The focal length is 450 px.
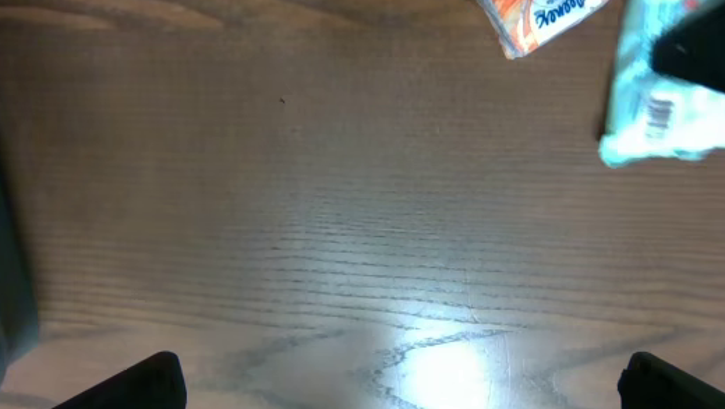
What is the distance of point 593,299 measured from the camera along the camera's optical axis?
0.883 ft

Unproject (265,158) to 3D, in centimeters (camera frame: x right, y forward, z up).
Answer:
(-5.6, 27.0, 2.7)

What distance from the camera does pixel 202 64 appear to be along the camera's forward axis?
262 millimetres

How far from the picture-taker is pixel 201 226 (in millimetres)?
283

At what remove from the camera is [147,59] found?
264 mm

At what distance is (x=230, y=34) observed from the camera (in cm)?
25.7

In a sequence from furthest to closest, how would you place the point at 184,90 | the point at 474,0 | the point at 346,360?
the point at 346,360 → the point at 184,90 → the point at 474,0

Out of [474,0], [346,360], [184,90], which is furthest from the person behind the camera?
[346,360]

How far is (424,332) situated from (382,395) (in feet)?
0.177

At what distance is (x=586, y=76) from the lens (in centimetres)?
24.3

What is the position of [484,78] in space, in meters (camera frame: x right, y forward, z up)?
(0.068, 0.248, 0.069)

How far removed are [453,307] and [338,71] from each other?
0.157m

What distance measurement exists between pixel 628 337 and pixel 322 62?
25.1 cm

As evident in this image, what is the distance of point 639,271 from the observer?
0.861 feet

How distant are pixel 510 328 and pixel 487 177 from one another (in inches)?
3.88

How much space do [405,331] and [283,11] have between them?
201mm

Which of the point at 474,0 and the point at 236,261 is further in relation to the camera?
the point at 236,261

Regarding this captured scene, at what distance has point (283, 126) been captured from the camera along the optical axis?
0.265 metres

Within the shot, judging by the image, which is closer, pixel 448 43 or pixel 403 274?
pixel 448 43

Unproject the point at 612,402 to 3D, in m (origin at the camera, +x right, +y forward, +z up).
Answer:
(0.167, 0.283, -0.132)

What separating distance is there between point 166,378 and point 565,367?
0.263 meters

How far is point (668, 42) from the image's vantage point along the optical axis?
8.25 inches

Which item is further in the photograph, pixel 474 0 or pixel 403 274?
pixel 403 274
